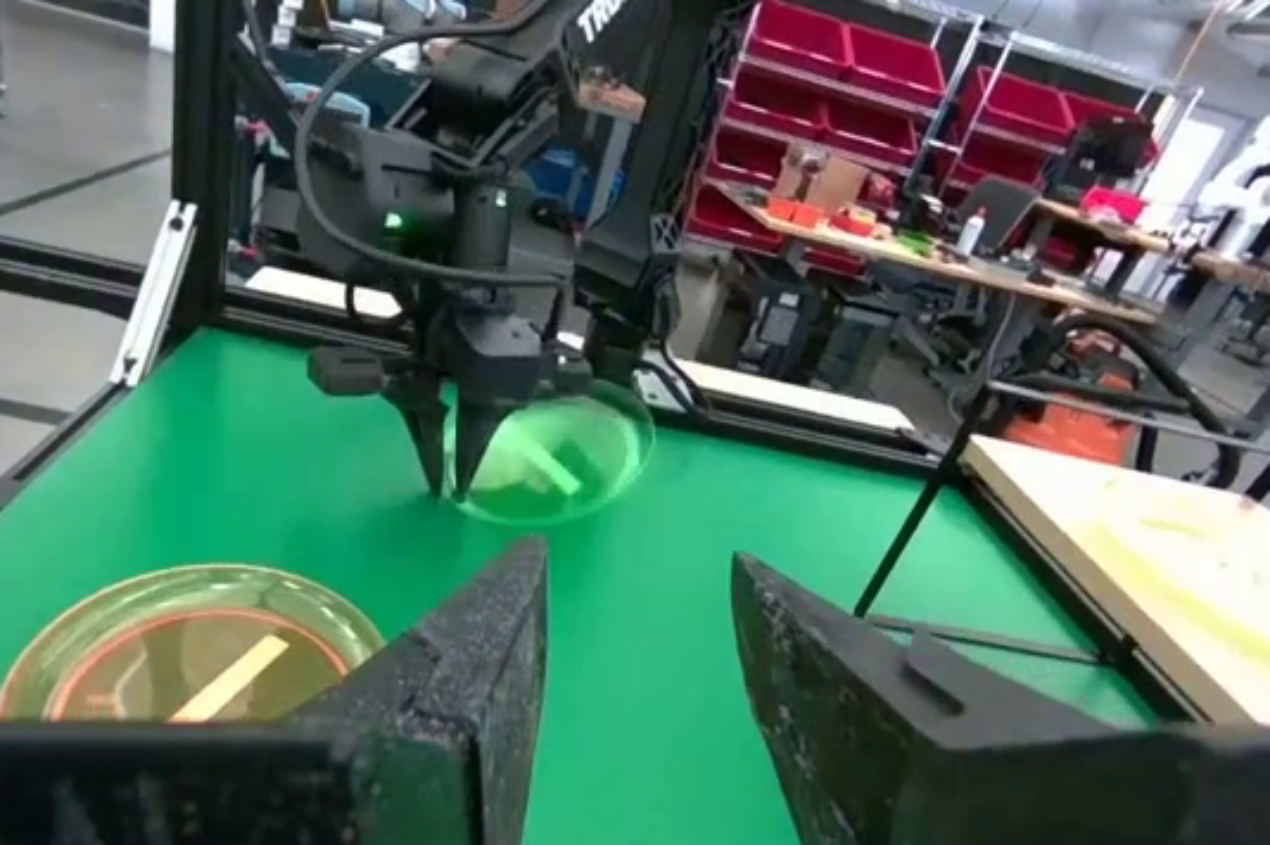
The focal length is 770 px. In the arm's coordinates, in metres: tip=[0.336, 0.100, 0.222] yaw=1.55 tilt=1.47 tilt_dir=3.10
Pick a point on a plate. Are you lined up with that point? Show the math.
Plate: pixel (556, 452)
Going straight down, the gripper lands: below the picture
Gap right in the picture ≈ 0.029 m
Gap up in the picture ≈ 0.392 m
Picture right, in the arm's axes = (cos(yaw), sin(yaw)) = (cos(1.55), sin(1.55)) = (0.021, 1.000)
Picture up, in the arm's axes = (-sin(yaw), cos(yaw)) = (-1.000, 0.021)
Move = gap right × picture right + gap up × picture up = 0.029 × (0.021, 1.000) + 0.392 × (-1.000, 0.021) = (-0.391, 0.037) m
Target = tip + move = (0.336, 0.100) + (-0.391, 0.037) = (-0.055, 0.137) m
Distance to move = √((-0.391)² + 0.037²) = 0.393 m
Lined up (within 0.02 m)? 0.393 ≥ 0.02, so no
